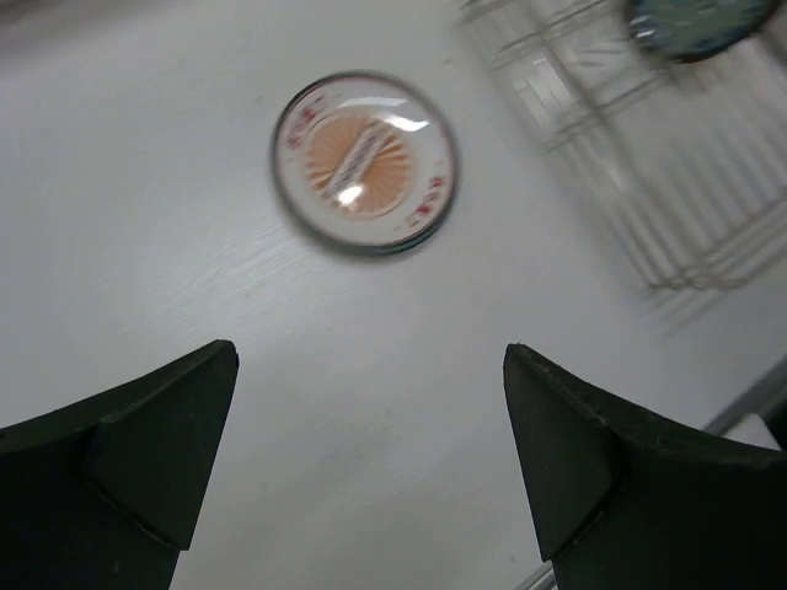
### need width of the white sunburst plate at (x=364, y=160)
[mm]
181 millimetres, roughly.

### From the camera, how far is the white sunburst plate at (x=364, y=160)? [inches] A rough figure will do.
19 inches, roughly.

